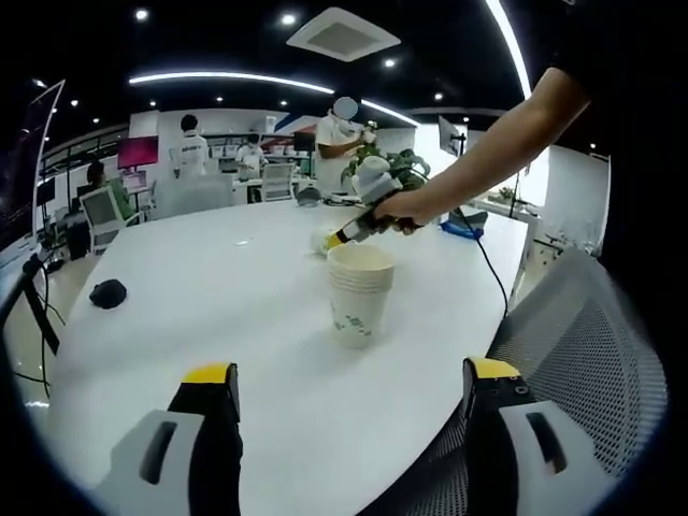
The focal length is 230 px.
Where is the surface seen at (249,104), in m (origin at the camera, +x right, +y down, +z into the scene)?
(-2.304, -3.537, 4.084)

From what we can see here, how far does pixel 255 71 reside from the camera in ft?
8.935

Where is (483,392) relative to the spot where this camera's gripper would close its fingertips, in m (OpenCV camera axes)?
(0.058, 0.006, -0.055)

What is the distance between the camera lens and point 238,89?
10.962ft

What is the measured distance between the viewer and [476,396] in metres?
0.068

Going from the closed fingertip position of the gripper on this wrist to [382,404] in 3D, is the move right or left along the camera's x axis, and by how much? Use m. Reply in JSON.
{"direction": "right", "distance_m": 0.035}

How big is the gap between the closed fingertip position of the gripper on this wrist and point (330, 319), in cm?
18.9

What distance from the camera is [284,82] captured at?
2.936 meters

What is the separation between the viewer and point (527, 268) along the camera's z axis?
2.620 m

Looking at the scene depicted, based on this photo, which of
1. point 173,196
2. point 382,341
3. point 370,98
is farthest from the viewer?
point 370,98

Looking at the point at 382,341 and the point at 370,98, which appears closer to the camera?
the point at 382,341

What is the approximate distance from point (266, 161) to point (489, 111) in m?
4.899

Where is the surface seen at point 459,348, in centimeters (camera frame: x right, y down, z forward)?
(14.5, 12.1, 25.6)

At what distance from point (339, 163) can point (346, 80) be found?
3.296 metres

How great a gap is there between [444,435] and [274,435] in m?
0.155

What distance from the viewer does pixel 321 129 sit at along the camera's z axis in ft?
5.203

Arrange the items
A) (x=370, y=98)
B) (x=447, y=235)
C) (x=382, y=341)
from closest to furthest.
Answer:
(x=382, y=341) < (x=447, y=235) < (x=370, y=98)

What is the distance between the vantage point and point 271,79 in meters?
2.743

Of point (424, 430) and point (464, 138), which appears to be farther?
point (464, 138)

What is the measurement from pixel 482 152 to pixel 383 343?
30.0 cm

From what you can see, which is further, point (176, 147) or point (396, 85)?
point (396, 85)

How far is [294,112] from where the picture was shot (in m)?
4.949

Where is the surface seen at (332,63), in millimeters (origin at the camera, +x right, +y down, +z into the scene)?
(-270, -3248, 2818)

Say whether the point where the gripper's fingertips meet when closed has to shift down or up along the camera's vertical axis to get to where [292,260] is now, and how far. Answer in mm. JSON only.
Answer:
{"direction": "up", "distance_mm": 41}

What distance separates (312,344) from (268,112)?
19.817 ft

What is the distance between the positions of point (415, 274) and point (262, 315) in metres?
0.309

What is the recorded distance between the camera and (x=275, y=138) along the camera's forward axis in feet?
15.442
